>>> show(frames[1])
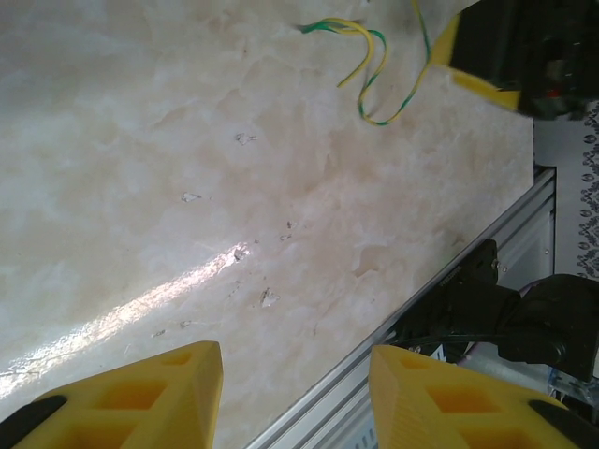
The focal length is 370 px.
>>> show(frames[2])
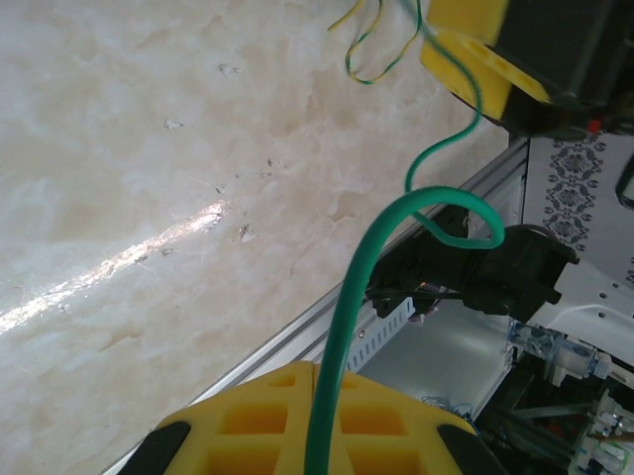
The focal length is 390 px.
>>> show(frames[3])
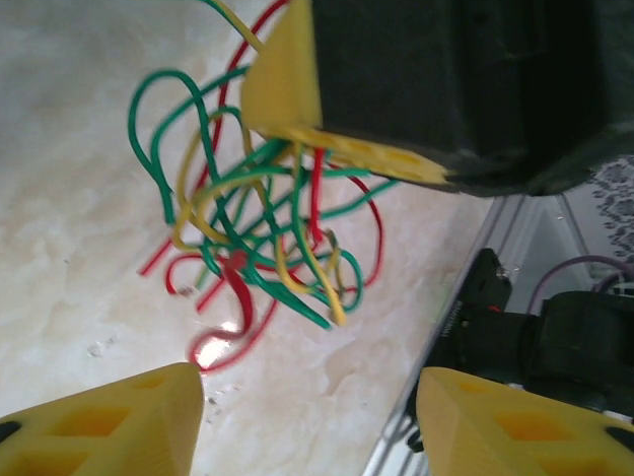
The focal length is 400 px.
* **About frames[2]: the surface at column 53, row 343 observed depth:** 22.2 cm
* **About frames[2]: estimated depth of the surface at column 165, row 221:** 24.9 cm
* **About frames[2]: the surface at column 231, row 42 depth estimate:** 24.7 cm
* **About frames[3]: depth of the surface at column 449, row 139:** 8.5 cm
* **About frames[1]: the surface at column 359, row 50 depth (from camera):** 28.5 cm
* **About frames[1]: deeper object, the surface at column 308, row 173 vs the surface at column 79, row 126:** the surface at column 308, row 173
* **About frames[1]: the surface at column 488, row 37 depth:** 23.1 cm
